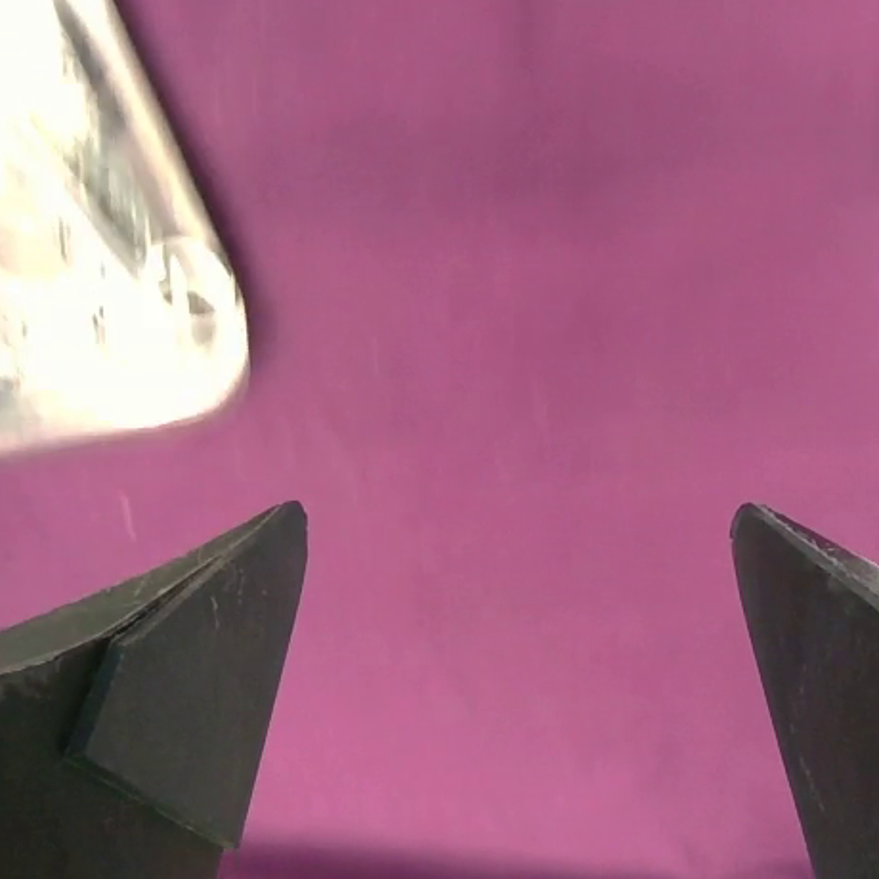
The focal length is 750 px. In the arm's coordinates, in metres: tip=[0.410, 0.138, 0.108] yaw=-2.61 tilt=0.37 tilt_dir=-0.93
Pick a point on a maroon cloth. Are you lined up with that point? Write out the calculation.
Maroon cloth: at (558, 214)
Where the gripper would land: (535, 341)
Offset right in the image ≈ 0.007 m
Offset up in the image ≈ 0.039 m
Image right, in the arm's axes = (cos(yaw), sin(yaw)) = (cos(-2.61), sin(-2.61)) = (-0.862, -0.507)
Image up, in the arm's axes = (-sin(yaw), cos(yaw)) = (0.507, -0.862)
Move = offset right × image right + offset up × image up = 0.007 × (-0.862, -0.507) + 0.039 × (0.507, -0.862) = (0.014, -0.037) m
Target = tip + move = (0.410, 0.138) + (0.014, -0.037) = (0.424, 0.101) m
Distance to move = √(0.014² + (-0.037)²) = 0.040 m
Lined up (within 0.02 m)? 0.040 ≥ 0.02, so no
